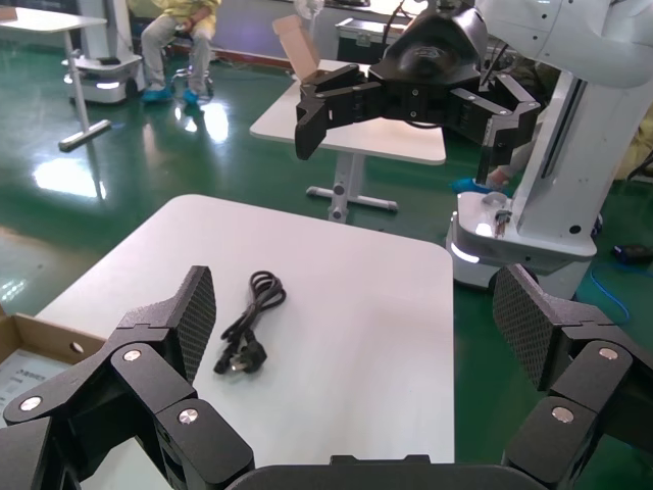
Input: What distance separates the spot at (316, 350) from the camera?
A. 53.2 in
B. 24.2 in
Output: B. 24.2 in
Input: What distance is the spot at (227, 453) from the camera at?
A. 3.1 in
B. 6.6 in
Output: A. 3.1 in
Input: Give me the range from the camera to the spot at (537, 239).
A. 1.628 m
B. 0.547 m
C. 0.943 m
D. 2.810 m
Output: A. 1.628 m
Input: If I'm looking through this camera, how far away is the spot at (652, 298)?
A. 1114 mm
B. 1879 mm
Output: B. 1879 mm
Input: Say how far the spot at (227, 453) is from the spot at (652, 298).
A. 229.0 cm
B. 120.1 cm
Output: A. 229.0 cm
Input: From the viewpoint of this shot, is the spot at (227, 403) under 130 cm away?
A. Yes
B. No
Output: A. Yes
